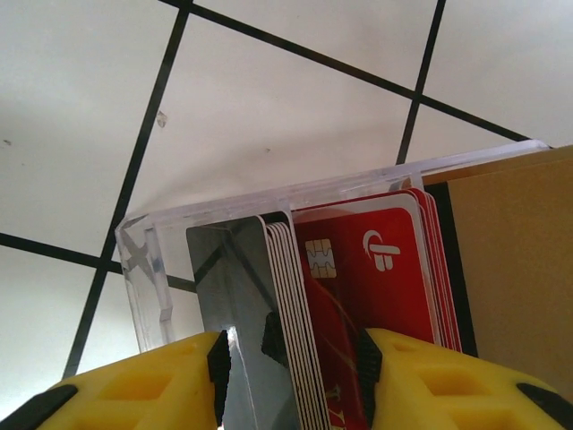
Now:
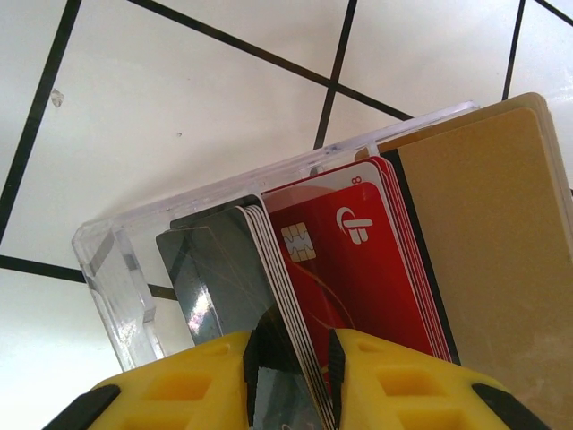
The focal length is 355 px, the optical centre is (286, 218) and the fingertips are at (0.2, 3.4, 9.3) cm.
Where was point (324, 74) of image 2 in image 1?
[407, 86]
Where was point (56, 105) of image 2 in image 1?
[161, 125]
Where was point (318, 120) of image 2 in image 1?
[401, 133]
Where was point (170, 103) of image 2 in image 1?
[257, 119]
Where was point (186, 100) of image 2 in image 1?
[271, 116]
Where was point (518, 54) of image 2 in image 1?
out of view
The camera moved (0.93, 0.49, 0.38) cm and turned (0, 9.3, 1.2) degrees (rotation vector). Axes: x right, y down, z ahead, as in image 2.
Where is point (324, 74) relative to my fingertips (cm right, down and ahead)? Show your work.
Same point in image 1: (407, 86)
Lens distortion: small
Without the rotation = (407, 86) rotated by (0, -9.3, -1.2) degrees = (343, 89)
Parallax in x = 343 - 324 = 19 px
Pixels from centre = 343 - 286 = 57 px
Depth = (focal length * move right - pixels from centre * move ahead) / parallax = (355 * 0.93 - 57 * 0.38) / 19 = (330.15 - 21.66) / 19 = 308.49 / 19 = 16.2 cm
Right of the camera = (x - centre x) * depth / focal length = (324 - 286) * 16.2 / 355 = 1.7 cm
Down from the camera = (y - centre y) * depth / focal length = (74 - 218) * 16.2 / 355 = -6.6 cm
From the fingertips = (right, down, depth) - fingertips = (1.7, -6.6, 16.2) - (0.2, 3.4, 9.3) = (1.5, -10.0, 6.9) cm
Is that point where the fingertips would close? no
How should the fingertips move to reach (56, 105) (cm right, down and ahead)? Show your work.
Same point in image 1: (161, 125)
Lens distortion: small
Without the rotation = (161, 125) rotated by (0, -9.3, -1.2) degrees = (90, 121)
Parallax in x = 90 - 56 = 34 px
Pixels from centre = 90 - 286 = -196 px
Depth = (focal length * move right - pixels from centre * move ahead) / parallax = (355 * 0.93 - (-196) * 0.38) / 34 = (330.15 - (-74.48)) / 34 = 404.63 / 34 = 11.9 cm
Right of the camera = (x - centre x) * depth / focal length = (56 - 286) * 11.9 / 355 = -7.7 cm
Down from the camera = (y - centre y) * depth / focal length = (105 - 218) * 11.9 / 355 = -3.8 cm
From the fingertips = (right, down, depth) - fingertips = (-7.7, -3.8, 11.9) - (0.2, 3.4, 9.3) = (-7.9, -7.2, 2.6) cm
Is that point where the fingertips would close? no
